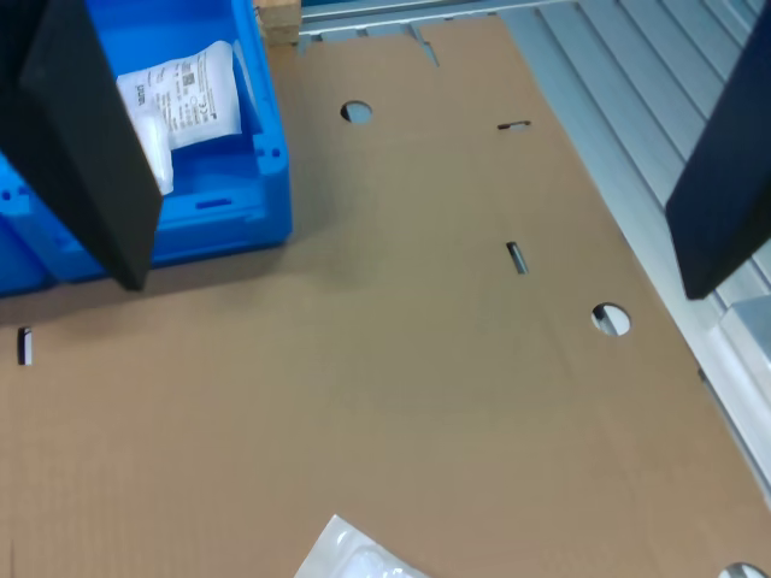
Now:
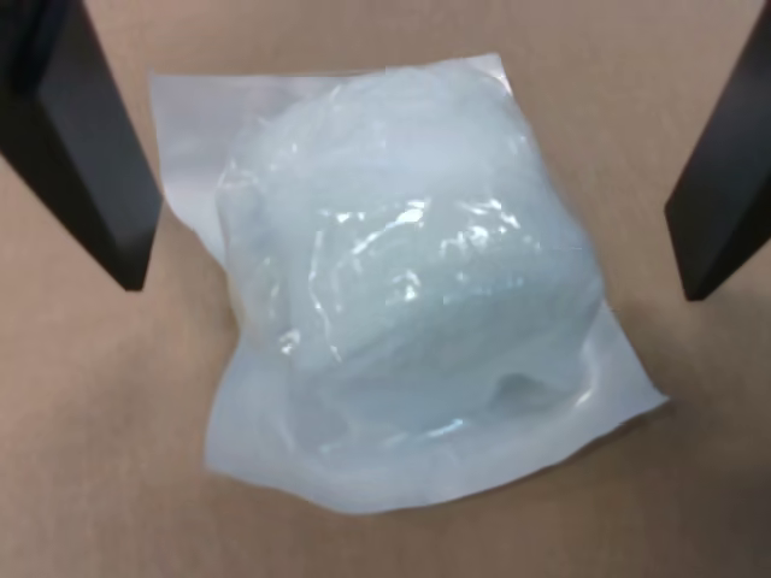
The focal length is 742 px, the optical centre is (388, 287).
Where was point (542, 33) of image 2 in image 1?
[399, 497]
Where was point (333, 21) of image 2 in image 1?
[313, 481]
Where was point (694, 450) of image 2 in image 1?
out of view
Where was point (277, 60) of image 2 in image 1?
[289, 502]
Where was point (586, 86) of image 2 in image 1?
[413, 528]
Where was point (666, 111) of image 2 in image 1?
[442, 545]
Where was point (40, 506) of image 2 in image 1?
out of view
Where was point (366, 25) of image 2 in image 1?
[327, 486]
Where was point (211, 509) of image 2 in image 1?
out of view
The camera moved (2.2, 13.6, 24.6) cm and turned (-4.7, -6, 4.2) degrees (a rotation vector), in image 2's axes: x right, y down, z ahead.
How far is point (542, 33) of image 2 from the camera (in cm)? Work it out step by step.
Same point in image 1: (399, 497)
Lens distortion: small
With the camera's turn undone = (399, 497) rotated by (4.7, 6, -4.2) degrees = (489, 430)
Disparity in y = 430 - 33 = 397 px
Pixels from centre = 430 - 287 = 143 px
Depth = (focal length * move down - pixels from centre * move ahead) / disparity = (742 * 13.6 - 143 * 24.6) / 397 = (10091.2 - 3517.8) / 397 = 6573.4 / 397 = 16.6 cm
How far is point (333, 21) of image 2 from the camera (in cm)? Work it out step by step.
Same point in image 1: (313, 481)
Lens distortion: small
With the camera's turn undone = (313, 481) rotated by (4.7, 6, -4.2) degrees = (403, 419)
Disparity in y = 419 - 21 = 398 px
Pixels from centre = 419 - 287 = 132 px
Depth = (focal length * move down - pixels from centre * move ahead) / disparity = (742 * 13.6 - 132 * 24.6) / 398 = (10091.2 - 3247.2) / 398 = 6844 / 398 = 17.2 cm
